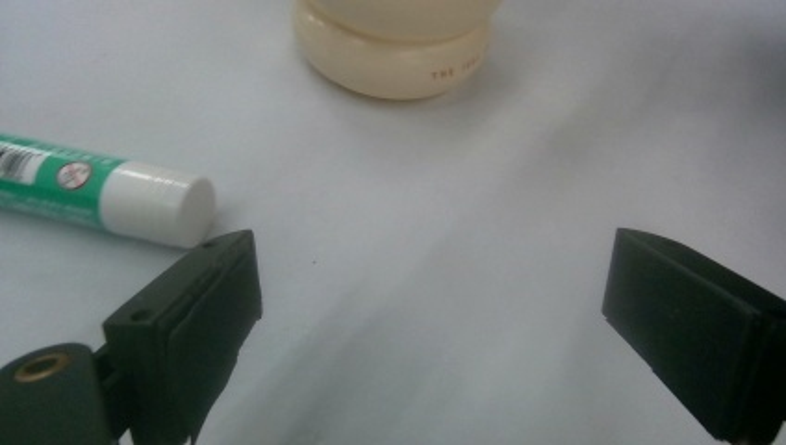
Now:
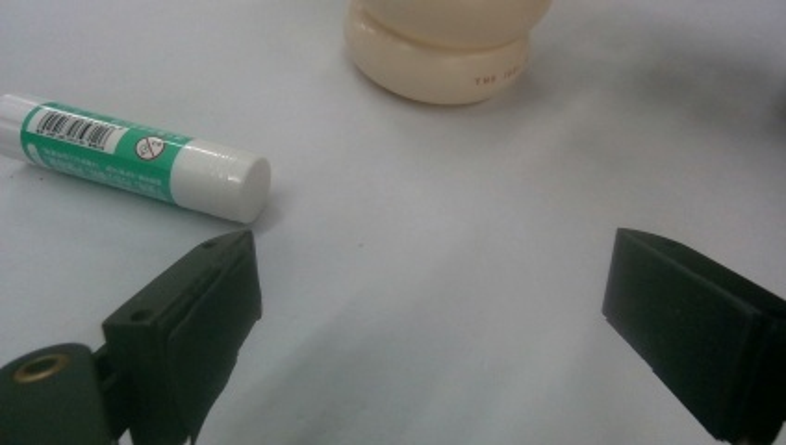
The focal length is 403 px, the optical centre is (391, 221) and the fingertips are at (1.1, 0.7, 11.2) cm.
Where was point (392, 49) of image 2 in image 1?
[344, 43]
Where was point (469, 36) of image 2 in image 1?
[423, 29]
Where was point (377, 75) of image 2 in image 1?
[330, 70]
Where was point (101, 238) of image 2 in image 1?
[29, 273]
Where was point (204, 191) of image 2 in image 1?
[140, 218]
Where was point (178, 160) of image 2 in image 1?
[107, 186]
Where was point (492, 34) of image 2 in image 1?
[447, 26]
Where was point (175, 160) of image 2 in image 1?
[103, 187]
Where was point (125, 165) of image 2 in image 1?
[48, 196]
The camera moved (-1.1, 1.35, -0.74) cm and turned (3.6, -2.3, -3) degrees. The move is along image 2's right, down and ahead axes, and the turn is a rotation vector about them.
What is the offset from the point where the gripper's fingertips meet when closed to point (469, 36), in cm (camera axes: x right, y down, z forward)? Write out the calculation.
Same point in image 1: (423, 29)
Lens distortion: small
Without the rotation = (423, 29) rotated by (-3.6, 2.3, 3) degrees = (447, 61)
Disparity in y = 61 - 36 = 25 px
Pixels from centre = 61 - 221 = -160 px
Depth = (focal length * move down - pixels from centre * move ahead) / disparity = (403 * 1.35 - (-160) * (-0.74)) / 25 = (544.05 - 118.4) / 25 = 425.65 / 25 = 17.0 cm
Right of the camera = (x - centre x) * depth / focal length = (469 - 391) * 17.0 / 403 = 3.3 cm
Down from the camera = (y - centre y) * depth / focal length = (36 - 221) * 17.0 / 403 = -7.8 cm
Offset = (right, down, depth) - fingertips = (3.3, -7.8, 17.0) - (1.1, 0.7, 11.2) = (2.2, -8.5, 5.8) cm
Between the fingers? no
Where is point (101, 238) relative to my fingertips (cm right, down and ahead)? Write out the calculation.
Same point in image 1: (29, 273)
Lens distortion: small
Without the rotation = (29, 273) rotated by (-3.6, 2.3, 3) degrees = (52, 279)
Disparity in x = 52 - 101 = -49 px
Pixels from centre = 52 - 391 = -339 px
Depth = (focal length * move right - pixels from centre * move ahead) / disparity = (403 * (-1.1) - (-339) * (-0.74)) / (-49) = (-443.3 - 250.86) / (-49) = -694.16 / (-49) = 14.2 cm
Right of the camera ~ -10.4 cm
Down from the camera ~ 0.6 cm
Offset = (right, down, depth) - fingertips = (-10.4, 0.6, 14.2) - (1.1, 0.7, 11.2) = (-11.5, -0.1, 3.0) cm
Between the fingers? no
